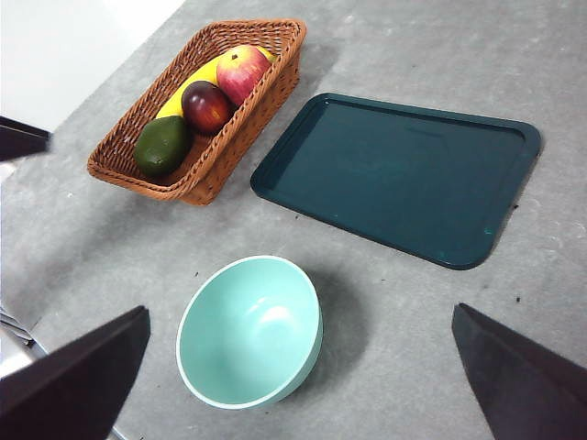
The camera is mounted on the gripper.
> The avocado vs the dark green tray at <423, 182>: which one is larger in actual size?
The dark green tray.
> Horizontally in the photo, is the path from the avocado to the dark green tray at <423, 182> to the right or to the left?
Right.
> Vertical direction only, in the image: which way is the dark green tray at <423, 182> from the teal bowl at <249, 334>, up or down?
Up.
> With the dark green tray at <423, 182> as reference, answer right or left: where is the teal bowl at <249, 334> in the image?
Left.
